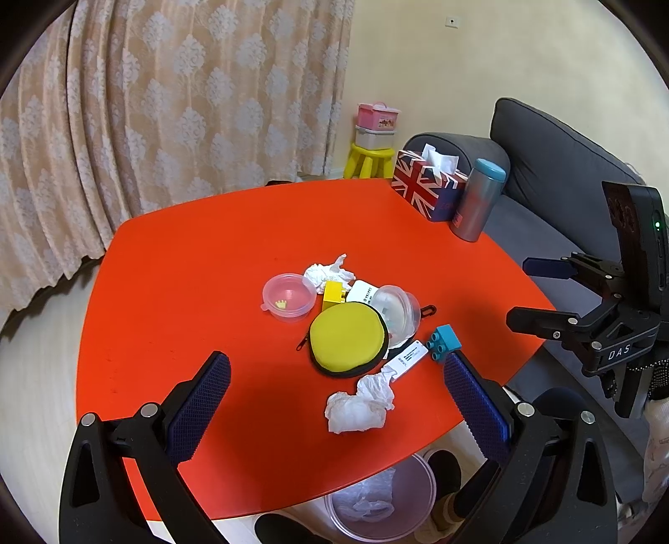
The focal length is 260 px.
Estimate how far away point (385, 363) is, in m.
0.254
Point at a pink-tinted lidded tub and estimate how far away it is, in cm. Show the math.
Pixel: (289, 297)
Opposite edges: (261, 296), (316, 296)
Size in pixels = 316 − 261 = 55 px
Real size ≈ 6.1 cm
Depth = focal length × real size ÷ size in pixels = 260 × 6.1 ÷ 55 = 28.8 cm
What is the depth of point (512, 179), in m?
0.823
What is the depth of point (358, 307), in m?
0.251
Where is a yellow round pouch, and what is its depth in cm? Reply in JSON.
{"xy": [347, 339], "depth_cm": 23.3}
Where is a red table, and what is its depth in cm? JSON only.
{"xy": [200, 251], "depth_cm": 34.7}
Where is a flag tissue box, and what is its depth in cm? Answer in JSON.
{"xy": [426, 184], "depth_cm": 46.4}
